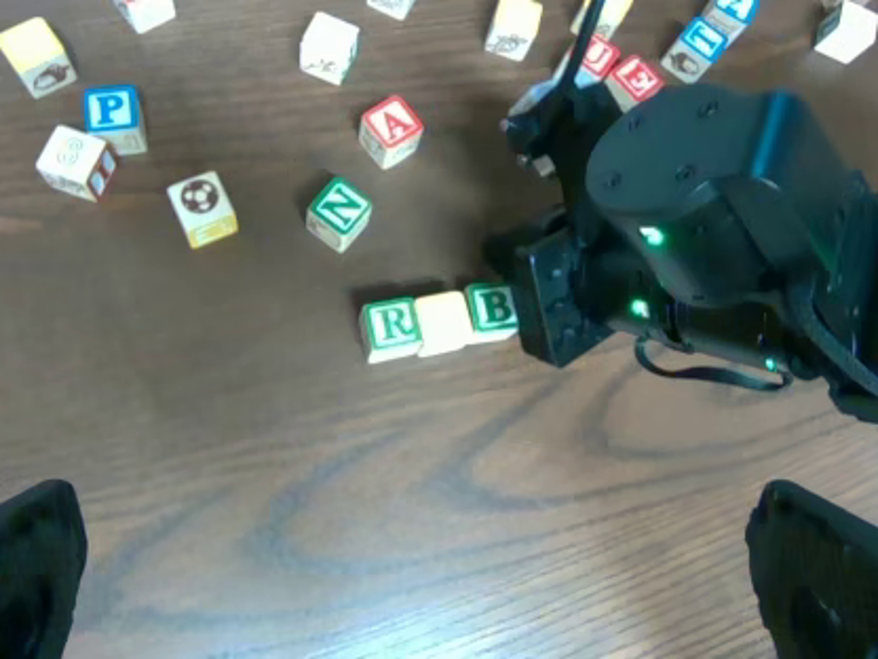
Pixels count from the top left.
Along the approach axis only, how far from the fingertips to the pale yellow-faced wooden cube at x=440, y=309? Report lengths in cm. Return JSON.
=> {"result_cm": 28.3}
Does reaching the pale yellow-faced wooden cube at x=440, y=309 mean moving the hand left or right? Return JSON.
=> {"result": "right"}
